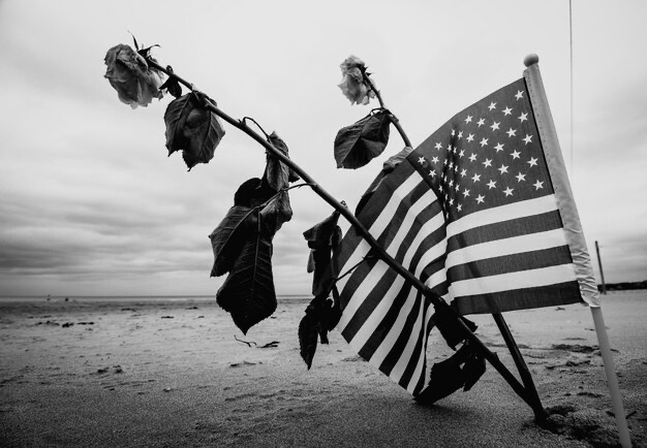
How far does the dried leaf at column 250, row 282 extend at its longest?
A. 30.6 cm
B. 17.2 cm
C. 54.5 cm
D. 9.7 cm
D. 9.7 cm
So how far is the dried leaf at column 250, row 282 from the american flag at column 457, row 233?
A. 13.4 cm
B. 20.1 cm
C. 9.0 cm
B. 20.1 cm
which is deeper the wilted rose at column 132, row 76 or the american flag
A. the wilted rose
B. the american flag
B. the american flag
